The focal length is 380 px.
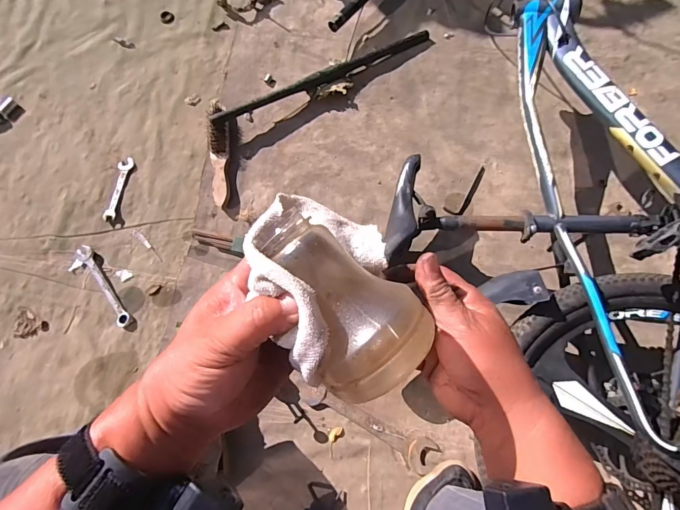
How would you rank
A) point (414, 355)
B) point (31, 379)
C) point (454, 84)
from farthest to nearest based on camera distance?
point (454, 84) → point (31, 379) → point (414, 355)

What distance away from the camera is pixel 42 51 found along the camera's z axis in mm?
933

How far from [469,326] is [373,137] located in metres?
0.689

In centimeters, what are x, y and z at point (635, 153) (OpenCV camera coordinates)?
(53.1, -18.2, 68.3)

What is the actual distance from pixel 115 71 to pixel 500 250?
3.246 ft

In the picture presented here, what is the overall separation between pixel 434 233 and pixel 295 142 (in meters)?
0.379

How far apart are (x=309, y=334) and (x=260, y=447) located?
0.609 m

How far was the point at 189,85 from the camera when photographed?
91.4cm

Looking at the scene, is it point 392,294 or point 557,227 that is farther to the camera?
point 557,227

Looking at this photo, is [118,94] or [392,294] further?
[118,94]

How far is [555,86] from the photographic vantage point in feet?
3.033

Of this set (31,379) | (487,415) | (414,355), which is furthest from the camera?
(31,379)

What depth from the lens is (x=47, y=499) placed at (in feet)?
0.686

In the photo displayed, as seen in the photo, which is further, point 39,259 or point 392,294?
point 39,259

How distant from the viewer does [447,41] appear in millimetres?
932

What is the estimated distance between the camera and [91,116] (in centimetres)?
89.4

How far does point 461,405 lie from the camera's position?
0.929ft

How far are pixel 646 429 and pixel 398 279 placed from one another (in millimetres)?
482

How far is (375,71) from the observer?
3.032 feet

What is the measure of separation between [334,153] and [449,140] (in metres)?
0.268

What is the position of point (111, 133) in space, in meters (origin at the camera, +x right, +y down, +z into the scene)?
(-0.531, -0.283, 0.886)

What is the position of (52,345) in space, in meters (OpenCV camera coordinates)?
(-0.583, 0.183, 0.773)

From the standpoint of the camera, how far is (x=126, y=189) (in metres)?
0.857
